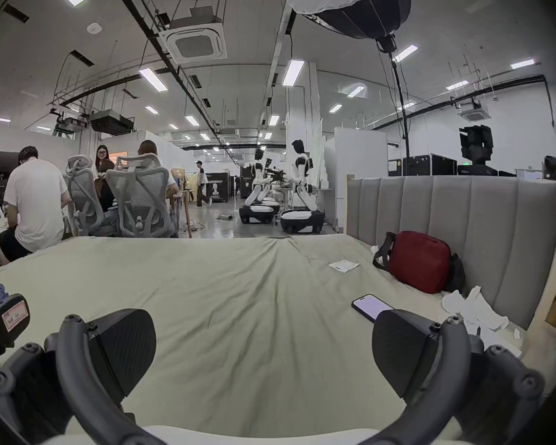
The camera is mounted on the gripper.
[INFO] the spot at pixel <340, 156> depth from viewpoint (meters): 2.99
[INFO] the spot at pixel <382, 277> camera depth (meters): 0.60
[INFO] distance camera to the spot at pixel <95, 207> (meters): 1.27
[INFO] distance the spot at pixel <382, 277> to the spot at pixel <223, 111> (meters): 7.96
[INFO] closer to camera (the spot at pixel <158, 326> vs the spot at pixel <223, 111>): spot at pixel <158, 326>
